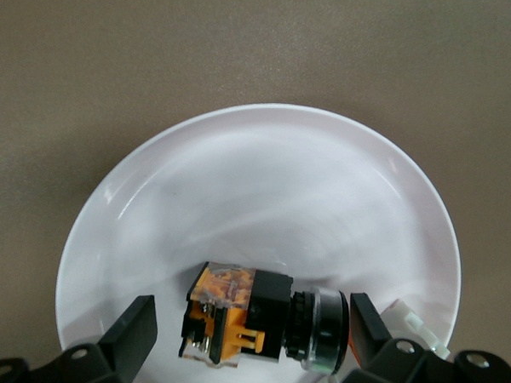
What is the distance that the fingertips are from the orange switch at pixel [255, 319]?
approx. 33 mm
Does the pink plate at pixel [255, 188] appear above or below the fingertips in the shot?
above
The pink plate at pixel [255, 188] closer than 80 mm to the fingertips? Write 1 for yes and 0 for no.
1
